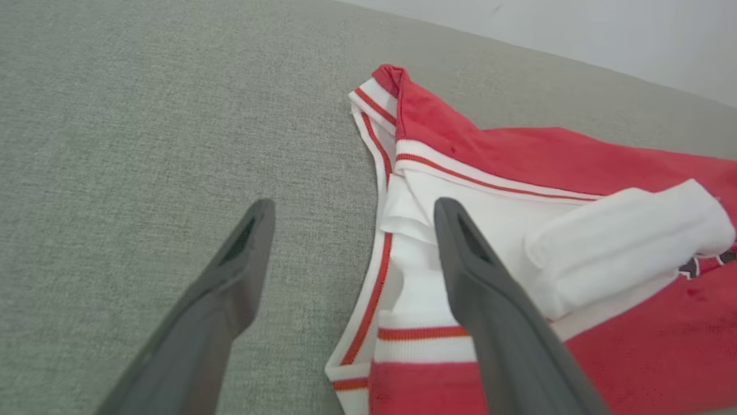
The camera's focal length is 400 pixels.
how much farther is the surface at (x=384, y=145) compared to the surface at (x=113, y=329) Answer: 8.7 centimetres
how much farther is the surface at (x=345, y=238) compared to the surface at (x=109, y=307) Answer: 4.1 centimetres
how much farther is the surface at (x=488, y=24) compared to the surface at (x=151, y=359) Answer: 52.9 centimetres
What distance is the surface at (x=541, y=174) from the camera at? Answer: 22.2 centimetres
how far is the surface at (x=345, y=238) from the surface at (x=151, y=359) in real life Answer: 10.8 centimetres
